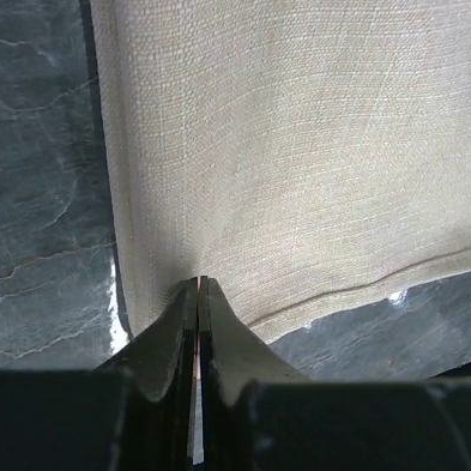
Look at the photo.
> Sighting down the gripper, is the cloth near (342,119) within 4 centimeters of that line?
No
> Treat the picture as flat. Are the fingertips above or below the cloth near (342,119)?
Below
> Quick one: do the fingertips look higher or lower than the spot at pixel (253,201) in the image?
Lower
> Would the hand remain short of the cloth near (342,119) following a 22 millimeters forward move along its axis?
Yes
